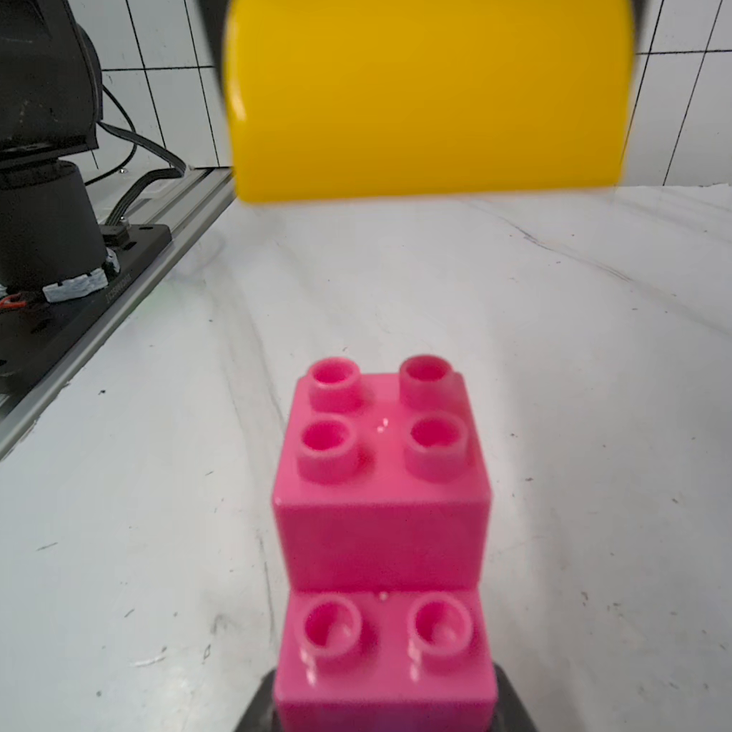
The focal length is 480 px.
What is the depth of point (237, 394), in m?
0.225
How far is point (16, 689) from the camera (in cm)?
12.7
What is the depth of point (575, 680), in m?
0.127
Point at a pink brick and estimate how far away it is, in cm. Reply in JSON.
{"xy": [384, 688], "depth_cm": 6.7}
